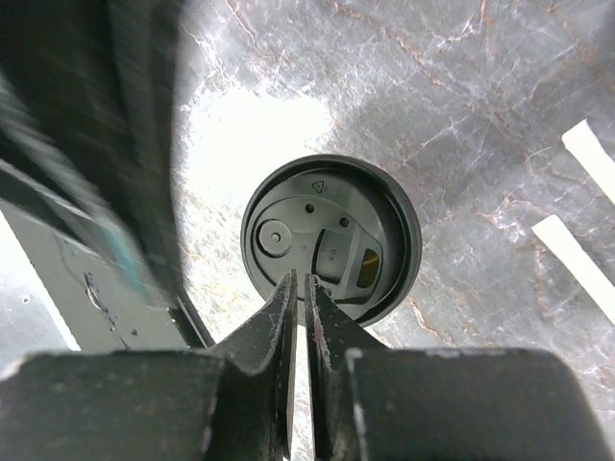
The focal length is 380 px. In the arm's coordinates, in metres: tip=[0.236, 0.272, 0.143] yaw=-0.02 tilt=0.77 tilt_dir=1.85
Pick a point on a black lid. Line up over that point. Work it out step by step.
Black lid: at (330, 216)
Where the gripper would land: (316, 269)
Error right in the image ≈ 0.008 m
Error up in the image ≈ 0.024 m
Image right, in the arm's axes = (cos(yaw), sin(yaw)) = (cos(-0.02), sin(-0.02)) = (1.000, -0.020)
Image up, in the arm's axes = (-sin(yaw), cos(yaw)) = (0.020, 1.000)
Move = error right * image right + error up * image up = 0.008 * (1.000, -0.020) + 0.024 * (0.020, 1.000) = (0.008, 0.024) m
Target = tip + move = (0.236, 0.272) + (0.008, 0.024) = (0.244, 0.296) m
Length of the move = sqrt(0.008^2 + 0.024^2) = 0.025 m
Lined up before the move (within 0.02 m)? 0.025 >= 0.02, so no
